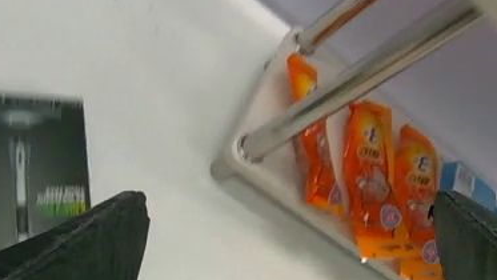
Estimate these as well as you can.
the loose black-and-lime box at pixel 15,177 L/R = Left
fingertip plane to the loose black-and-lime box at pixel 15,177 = 128 millimeters
